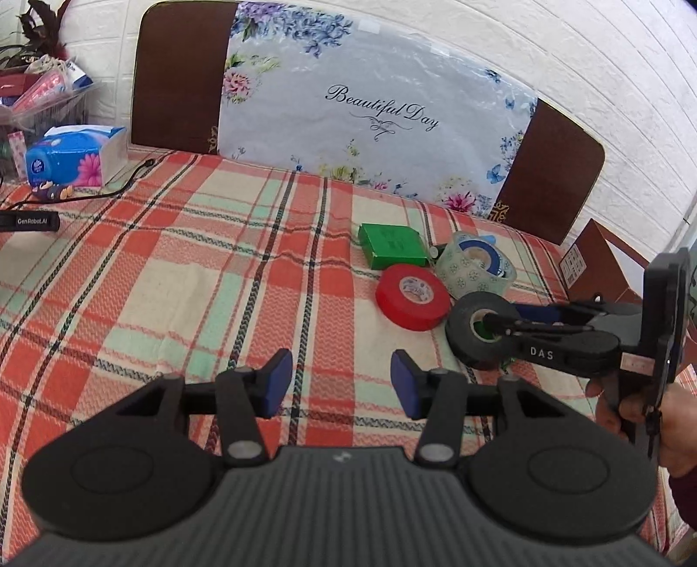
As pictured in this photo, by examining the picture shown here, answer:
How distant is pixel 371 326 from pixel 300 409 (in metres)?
0.10

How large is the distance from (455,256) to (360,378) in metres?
0.17

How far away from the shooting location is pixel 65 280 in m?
0.21

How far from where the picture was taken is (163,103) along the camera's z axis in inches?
15.87

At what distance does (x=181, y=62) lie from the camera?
1.186 ft

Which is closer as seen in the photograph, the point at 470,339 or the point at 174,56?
the point at 470,339

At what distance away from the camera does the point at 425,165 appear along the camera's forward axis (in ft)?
1.57

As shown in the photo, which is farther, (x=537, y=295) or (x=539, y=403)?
(x=537, y=295)

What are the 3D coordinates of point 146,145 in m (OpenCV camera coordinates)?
(-0.326, -0.232, 0.446)

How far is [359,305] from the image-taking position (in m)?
0.29

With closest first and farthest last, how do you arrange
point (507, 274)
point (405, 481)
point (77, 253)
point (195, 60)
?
point (405, 481), point (77, 253), point (507, 274), point (195, 60)

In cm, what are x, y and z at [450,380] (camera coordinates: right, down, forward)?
(3.4, 3.0, 9.2)

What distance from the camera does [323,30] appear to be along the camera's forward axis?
34.6cm

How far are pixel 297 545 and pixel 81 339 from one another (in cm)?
23.8

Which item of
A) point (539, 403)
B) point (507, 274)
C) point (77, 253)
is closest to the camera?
point (539, 403)

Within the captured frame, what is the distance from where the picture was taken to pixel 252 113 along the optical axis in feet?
1.39

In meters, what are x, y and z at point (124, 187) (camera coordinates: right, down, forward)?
(-0.266, -0.117, 0.329)

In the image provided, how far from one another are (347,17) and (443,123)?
0.21 meters

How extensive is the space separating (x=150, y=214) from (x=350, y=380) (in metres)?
0.27

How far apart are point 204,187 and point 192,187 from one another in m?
0.02

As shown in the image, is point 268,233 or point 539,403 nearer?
point 539,403

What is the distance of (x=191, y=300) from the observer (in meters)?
0.25

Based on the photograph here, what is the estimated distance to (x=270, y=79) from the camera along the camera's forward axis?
389 mm
